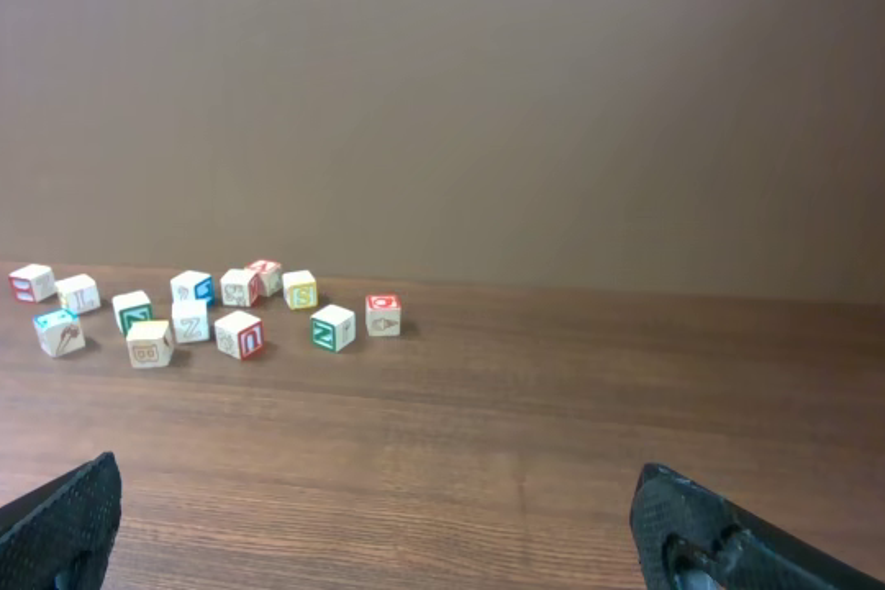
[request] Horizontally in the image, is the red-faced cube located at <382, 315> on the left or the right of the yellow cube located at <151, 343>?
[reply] right
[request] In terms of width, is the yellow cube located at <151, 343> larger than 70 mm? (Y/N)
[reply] N
